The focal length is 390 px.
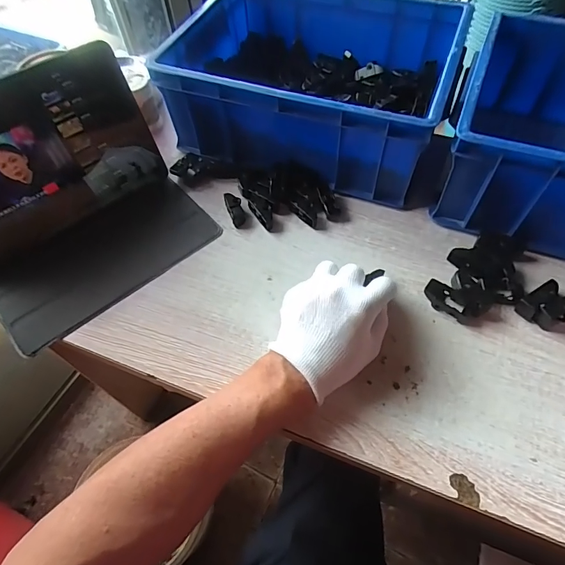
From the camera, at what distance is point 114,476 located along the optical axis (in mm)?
283

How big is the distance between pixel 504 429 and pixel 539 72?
1.507 feet

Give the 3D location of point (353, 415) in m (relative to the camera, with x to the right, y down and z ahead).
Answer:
(0.066, 0.123, 0.363)

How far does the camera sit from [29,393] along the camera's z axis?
103.0cm

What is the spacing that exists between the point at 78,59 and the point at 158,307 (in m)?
0.269

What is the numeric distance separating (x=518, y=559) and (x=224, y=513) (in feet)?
2.266

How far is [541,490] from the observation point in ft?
1.066

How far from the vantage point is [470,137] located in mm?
370

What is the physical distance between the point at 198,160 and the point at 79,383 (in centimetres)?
86.0

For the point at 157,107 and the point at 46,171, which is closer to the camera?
the point at 46,171

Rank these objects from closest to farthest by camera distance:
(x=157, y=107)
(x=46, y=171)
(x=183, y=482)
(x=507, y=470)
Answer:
(x=183, y=482) → (x=507, y=470) → (x=46, y=171) → (x=157, y=107)

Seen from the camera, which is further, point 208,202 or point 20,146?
point 208,202

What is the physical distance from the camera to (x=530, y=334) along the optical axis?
0.401m

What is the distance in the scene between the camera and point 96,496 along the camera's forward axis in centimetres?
27.4

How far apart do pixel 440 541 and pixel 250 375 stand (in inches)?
34.81

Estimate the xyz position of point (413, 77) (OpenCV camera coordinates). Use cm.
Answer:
(18.8, -29.6, 56.7)

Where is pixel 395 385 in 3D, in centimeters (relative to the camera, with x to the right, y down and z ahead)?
(10.8, 9.9, 37.7)

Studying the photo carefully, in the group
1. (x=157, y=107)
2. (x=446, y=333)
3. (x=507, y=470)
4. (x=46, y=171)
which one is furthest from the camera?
(x=157, y=107)

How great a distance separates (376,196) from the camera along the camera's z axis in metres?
0.492

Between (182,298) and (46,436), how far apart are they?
0.910 meters

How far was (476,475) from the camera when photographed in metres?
0.333

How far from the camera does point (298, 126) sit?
1.482 ft

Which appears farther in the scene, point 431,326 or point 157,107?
point 157,107
